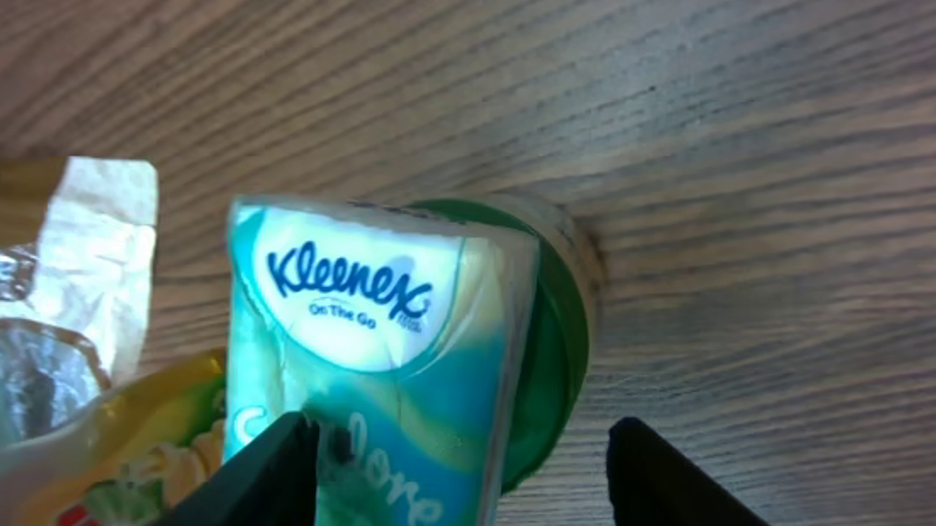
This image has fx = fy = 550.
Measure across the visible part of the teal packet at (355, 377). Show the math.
Real size ≈ 5.1 cm
Opposite edges: (228, 366), (516, 391)
Size in pixels = √((516 − 228)² + (391 − 366)²) = 289 px
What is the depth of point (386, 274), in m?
0.086
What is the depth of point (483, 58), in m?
0.189
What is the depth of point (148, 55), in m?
0.230
